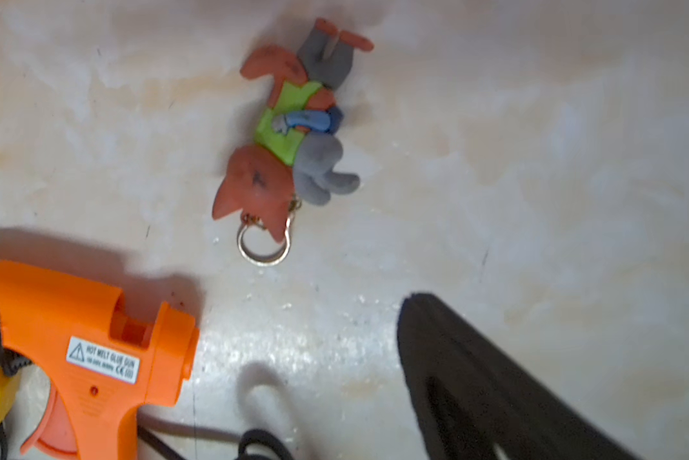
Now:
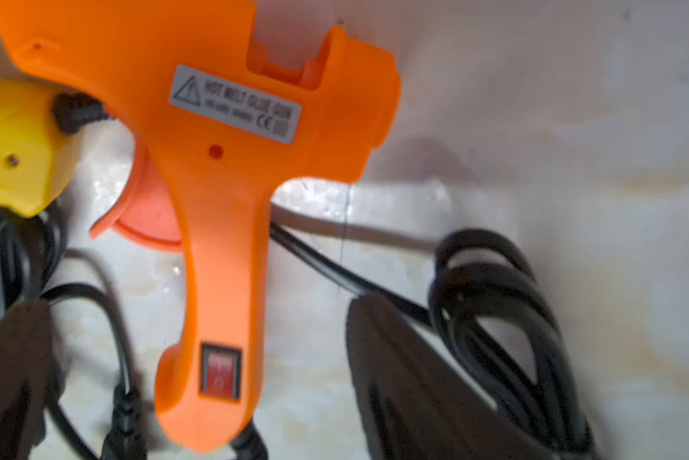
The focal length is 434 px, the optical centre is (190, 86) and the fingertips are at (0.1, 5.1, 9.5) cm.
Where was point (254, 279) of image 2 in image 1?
out of view
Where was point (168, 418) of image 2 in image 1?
out of view
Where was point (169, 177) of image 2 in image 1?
[68, 409]
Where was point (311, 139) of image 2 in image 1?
[145, 380]
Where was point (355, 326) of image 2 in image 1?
out of view
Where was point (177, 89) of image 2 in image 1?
[71, 351]
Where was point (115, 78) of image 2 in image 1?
[37, 345]
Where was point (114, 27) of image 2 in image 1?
[35, 318]
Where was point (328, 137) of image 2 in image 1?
[155, 378]
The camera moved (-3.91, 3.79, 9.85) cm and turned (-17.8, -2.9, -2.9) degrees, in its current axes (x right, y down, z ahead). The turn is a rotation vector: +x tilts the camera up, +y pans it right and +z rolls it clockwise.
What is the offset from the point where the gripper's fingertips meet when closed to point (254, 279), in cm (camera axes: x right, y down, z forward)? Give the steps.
Same point in image 1: out of view, so can't triangulate
Depth ~ 10.4 cm
Right of the camera ~ 1.5 cm
Down from the camera ~ 4.3 cm
From the fingertips = (right, down, depth) - fingertips = (1.5, 4.3, 10.4) - (0.1, 5.1, 9.5) = (1.4, -0.8, 0.9) cm
Between the fingers? maybe
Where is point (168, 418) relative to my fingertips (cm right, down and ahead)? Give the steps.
Same point in image 1: out of view, so can't triangulate
Depth ~ 11.8 cm
Right of the camera ~ -0.6 cm
Down from the camera ~ 8.4 cm
From the fingertips = (right, down, depth) - fingertips = (-0.6, 8.4, 11.8) - (0.1, 5.1, 9.5) = (-0.7, 3.3, 2.3) cm
Between the fingers? no
